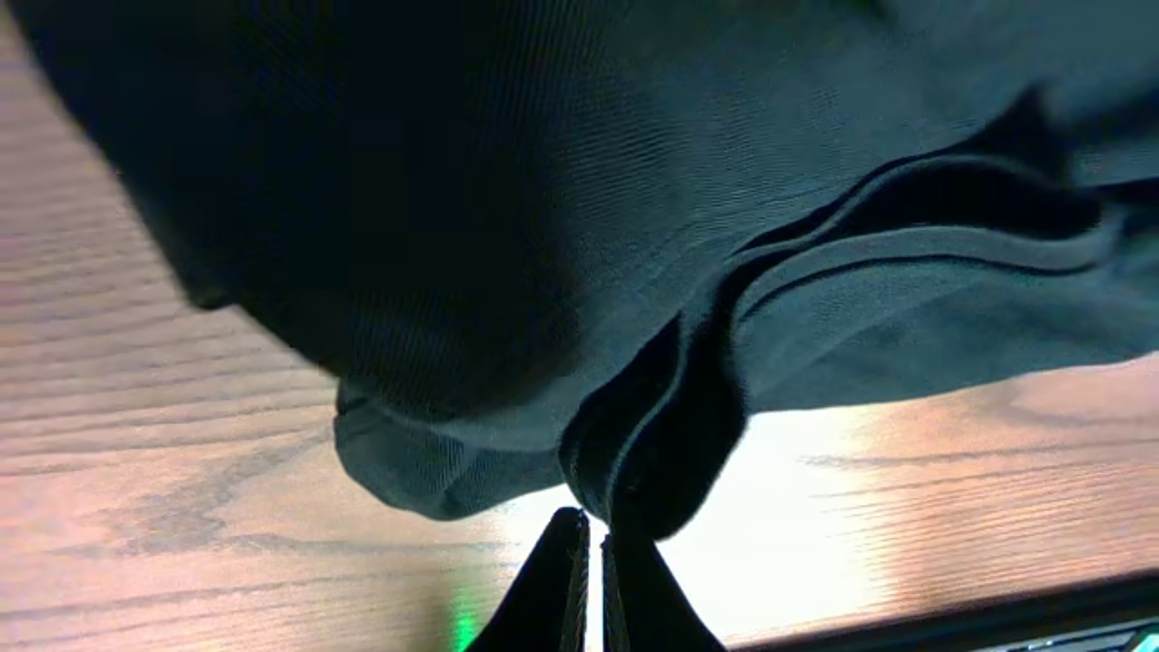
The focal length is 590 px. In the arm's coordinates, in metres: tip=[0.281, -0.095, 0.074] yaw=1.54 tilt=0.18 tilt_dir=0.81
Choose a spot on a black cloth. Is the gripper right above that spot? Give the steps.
Black cloth: at (613, 223)
Where the gripper would land: (549, 334)
Gap right in the image ≈ 0.017 m
Gap up in the image ≈ 0.023 m
Image right, in the arm's axes = (cos(yaw), sin(yaw)) = (cos(1.54), sin(1.54)) = (0.031, 1.000)
Image up, in the arm's axes = (-sin(yaw), cos(yaw)) = (-1.000, 0.031)
Move = gap right × image right + gap up × image up = 0.017 × (0.031, 1.000) + 0.023 × (-1.000, 0.031) = (-0.022, 0.018) m
Goal = tip + move = (0.281, -0.095) + (-0.022, 0.018) = (0.259, -0.077) m
Distance to move = √((-0.022)² + 0.018²) = 0.028 m
Lined up (within 0.02 m)? 0.028 ≥ 0.02, so no
